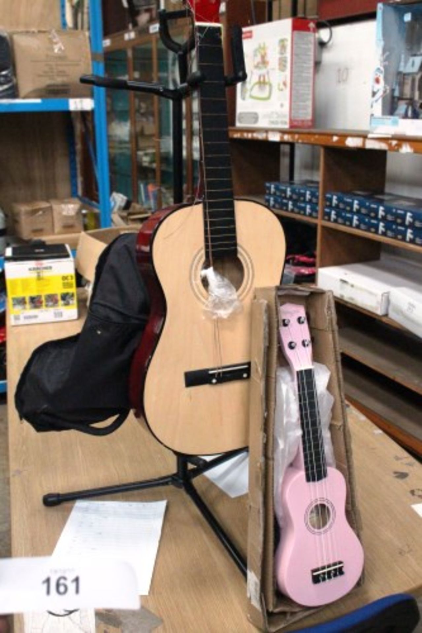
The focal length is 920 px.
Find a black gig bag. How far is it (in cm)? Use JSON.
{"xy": [90, 353], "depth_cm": 175.0}
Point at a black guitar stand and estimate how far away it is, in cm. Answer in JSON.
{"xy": [175, 97], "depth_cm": 178.6}
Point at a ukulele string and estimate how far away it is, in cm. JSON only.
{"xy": [322, 452], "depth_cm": 155.0}
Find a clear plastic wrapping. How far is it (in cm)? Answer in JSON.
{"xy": [293, 425], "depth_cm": 153.1}
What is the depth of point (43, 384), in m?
1.799
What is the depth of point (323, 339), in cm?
158.0
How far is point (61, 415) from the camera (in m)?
1.790
